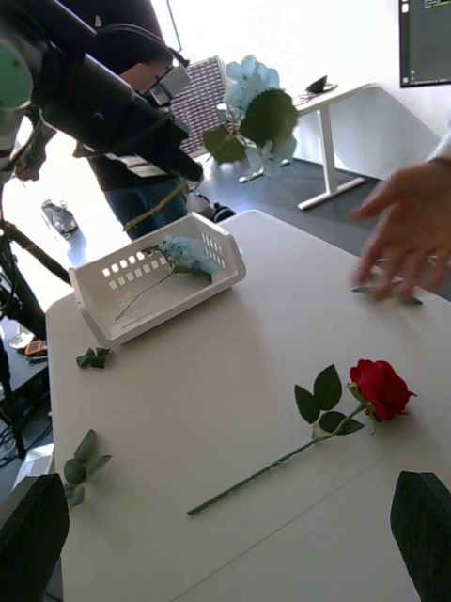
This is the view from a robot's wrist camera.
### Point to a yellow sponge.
This photo doesn't show any yellow sponge.

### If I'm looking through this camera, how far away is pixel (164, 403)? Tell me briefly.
Close to 65.0 centimetres.

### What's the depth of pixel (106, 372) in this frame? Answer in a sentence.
The camera is 76.3 centimetres from pixel (106, 372).

